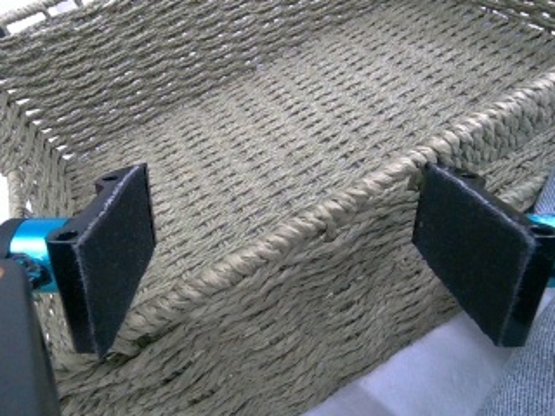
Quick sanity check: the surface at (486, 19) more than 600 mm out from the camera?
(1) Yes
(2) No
2
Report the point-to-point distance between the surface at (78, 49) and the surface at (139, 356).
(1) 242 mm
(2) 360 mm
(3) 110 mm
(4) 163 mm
1
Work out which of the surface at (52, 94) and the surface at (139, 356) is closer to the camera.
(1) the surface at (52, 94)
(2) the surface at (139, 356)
2
